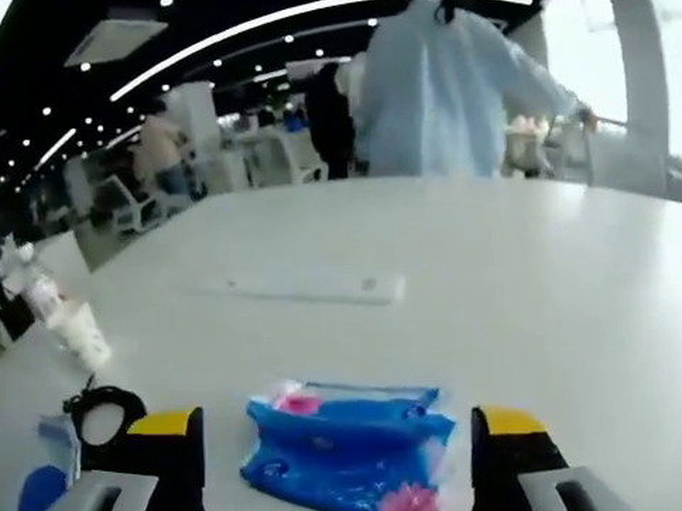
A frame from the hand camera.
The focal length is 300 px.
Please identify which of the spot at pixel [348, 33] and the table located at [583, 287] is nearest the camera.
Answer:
the table located at [583, 287]
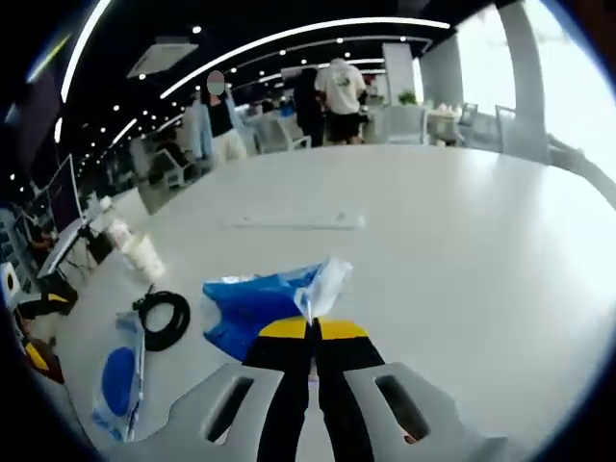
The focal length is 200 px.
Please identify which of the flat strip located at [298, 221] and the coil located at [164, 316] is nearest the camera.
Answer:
the coil
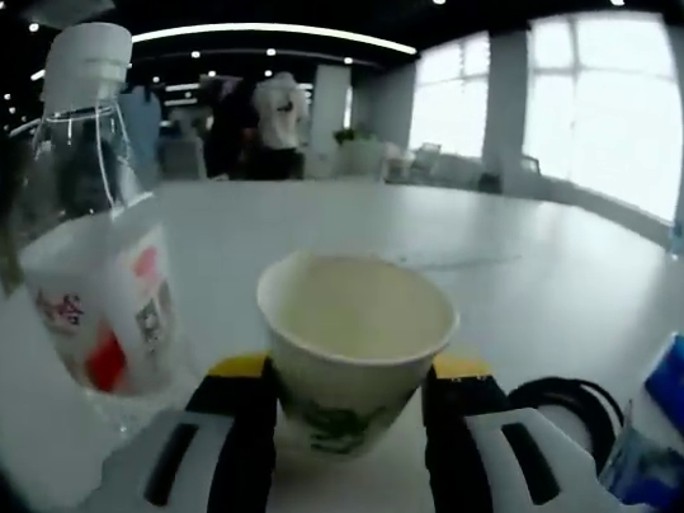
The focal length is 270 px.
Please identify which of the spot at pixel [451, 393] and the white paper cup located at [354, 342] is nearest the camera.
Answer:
the spot at pixel [451, 393]
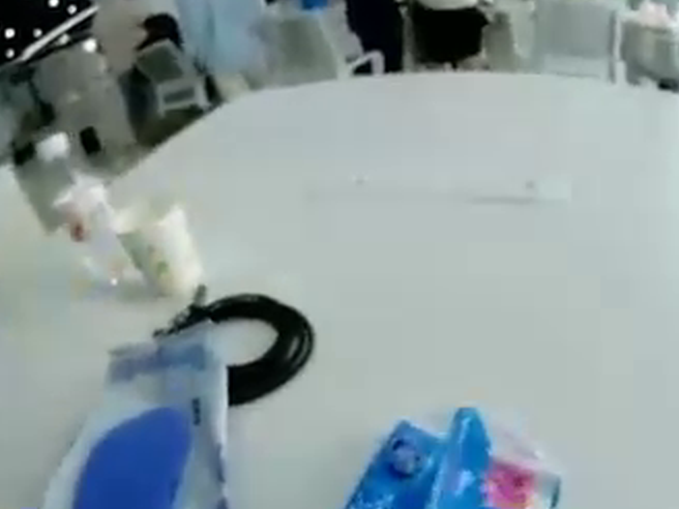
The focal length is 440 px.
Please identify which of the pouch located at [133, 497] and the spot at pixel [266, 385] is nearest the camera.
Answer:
the pouch located at [133, 497]
